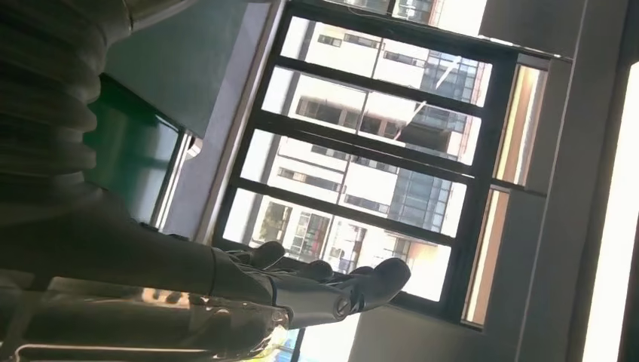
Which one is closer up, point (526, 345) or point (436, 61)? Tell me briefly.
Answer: For point (526, 345) versus point (436, 61), closer to the camera is point (526, 345).
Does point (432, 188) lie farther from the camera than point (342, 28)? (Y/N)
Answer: N.
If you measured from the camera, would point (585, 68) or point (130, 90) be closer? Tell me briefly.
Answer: Of point (585, 68) and point (130, 90), the shallower in depth is point (130, 90).
